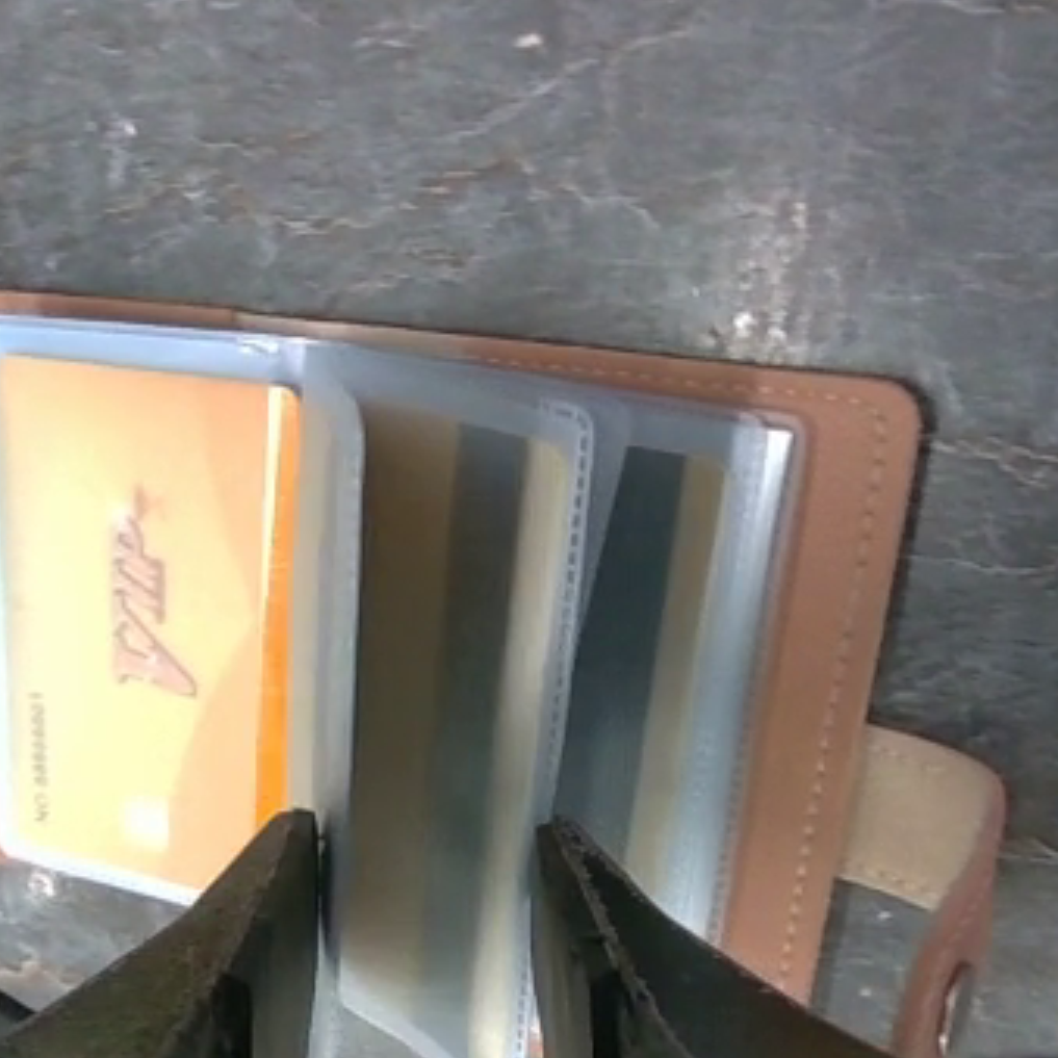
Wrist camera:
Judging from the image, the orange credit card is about 9 cm long.
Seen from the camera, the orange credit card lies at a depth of 19 cm.
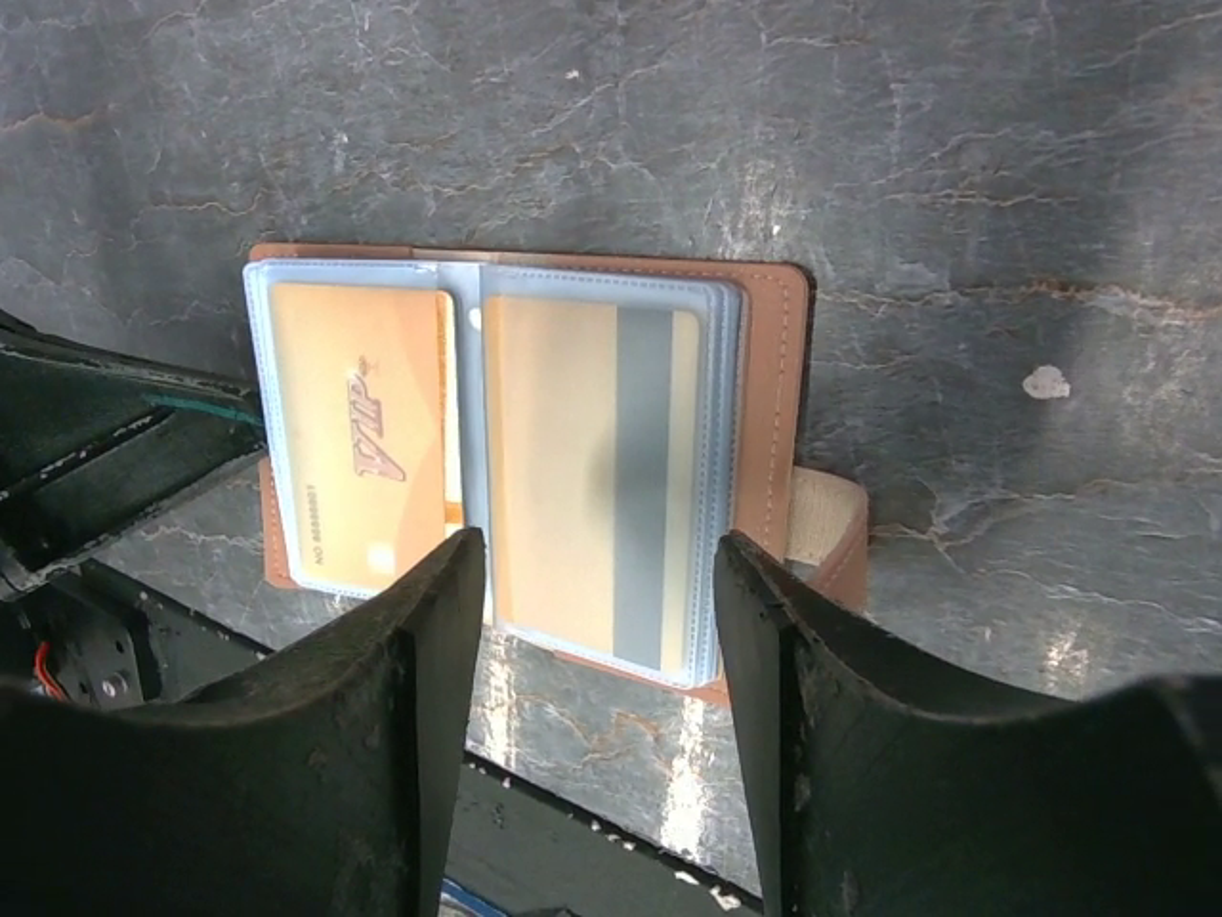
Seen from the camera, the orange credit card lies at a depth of 19 cm.
